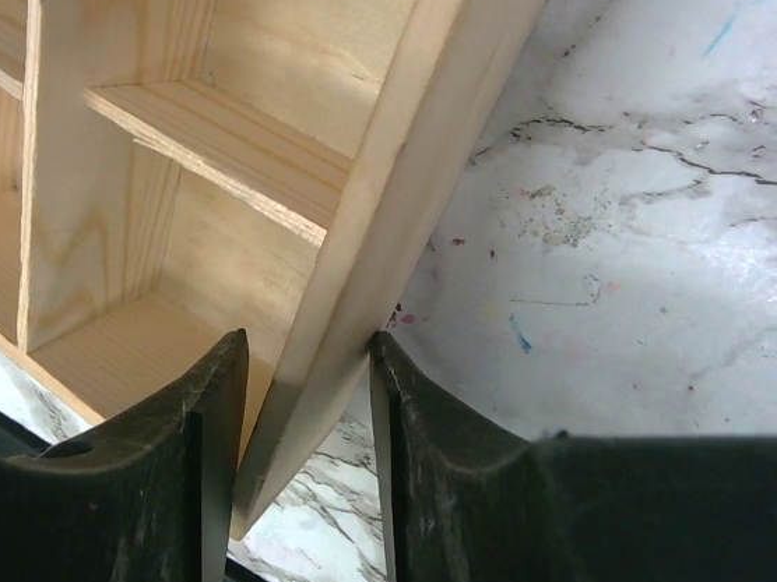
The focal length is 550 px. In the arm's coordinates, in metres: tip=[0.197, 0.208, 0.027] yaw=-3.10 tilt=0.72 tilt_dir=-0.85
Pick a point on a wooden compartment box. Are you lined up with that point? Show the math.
Wooden compartment box: pixel (164, 141)
Spot straight below the gripper: (337, 324)
Error right in the image ≈ -0.017 m
Error up in the image ≈ 0.056 m
Image right, in the arm's axes = (cos(yaw), sin(yaw)) = (cos(-3.10), sin(-3.10)) = (-0.999, -0.042)
Image up, in the arm's axes = (-sin(yaw), cos(yaw)) = (0.042, -0.999)
Move = error right × image right + error up × image up = -0.017 × (-0.999, -0.042) + 0.056 × (0.042, -0.999) = (0.019, -0.055) m
Goal = tip + move = (0.197, 0.208) + (0.019, -0.055) = (0.216, 0.153) m
Length of the move = √(0.019² + (-0.055)²) = 0.058 m
Lined up (within 0.02 m)? 0.058 ≥ 0.02, so no
